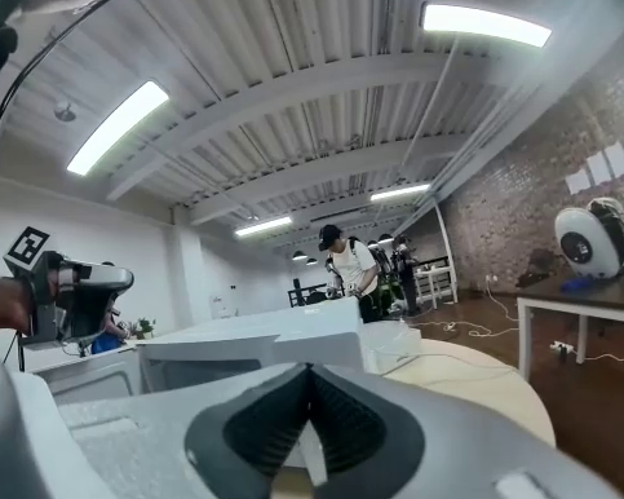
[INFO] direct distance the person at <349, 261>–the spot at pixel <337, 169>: 6 ft
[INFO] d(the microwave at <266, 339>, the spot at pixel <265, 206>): 14 ft
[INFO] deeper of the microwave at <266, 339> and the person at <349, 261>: The person
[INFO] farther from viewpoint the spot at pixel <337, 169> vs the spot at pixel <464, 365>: The spot at pixel <337, 169>
